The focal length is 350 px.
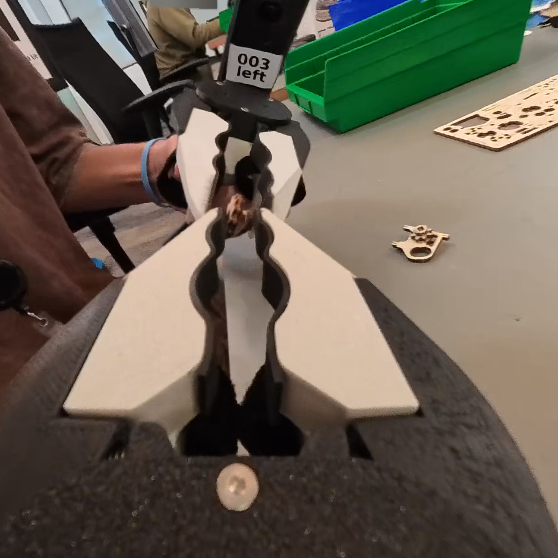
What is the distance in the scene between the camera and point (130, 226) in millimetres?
2073

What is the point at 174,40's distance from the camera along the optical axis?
6.067 feet

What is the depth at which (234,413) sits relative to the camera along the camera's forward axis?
21.4 cm

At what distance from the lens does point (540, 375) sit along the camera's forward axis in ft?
0.62

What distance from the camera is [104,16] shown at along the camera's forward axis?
3.98m

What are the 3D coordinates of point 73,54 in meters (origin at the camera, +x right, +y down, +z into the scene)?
(-0.733, -0.800, 1.086)

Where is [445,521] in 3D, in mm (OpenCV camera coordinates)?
(21, 31, 52)

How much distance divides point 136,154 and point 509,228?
0.33 metres

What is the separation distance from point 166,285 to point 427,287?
0.669 ft

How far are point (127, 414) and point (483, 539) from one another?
56 millimetres

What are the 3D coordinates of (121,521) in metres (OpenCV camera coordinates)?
(-0.021, 0.032, 0.047)

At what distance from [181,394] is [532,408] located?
0.586 ft

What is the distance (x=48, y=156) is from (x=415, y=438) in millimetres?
399

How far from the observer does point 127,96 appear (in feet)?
4.20

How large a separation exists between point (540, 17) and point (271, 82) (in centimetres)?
62.6

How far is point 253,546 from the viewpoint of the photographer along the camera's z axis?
47 millimetres

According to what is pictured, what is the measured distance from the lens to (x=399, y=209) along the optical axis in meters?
0.32

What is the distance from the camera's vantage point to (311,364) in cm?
7.5
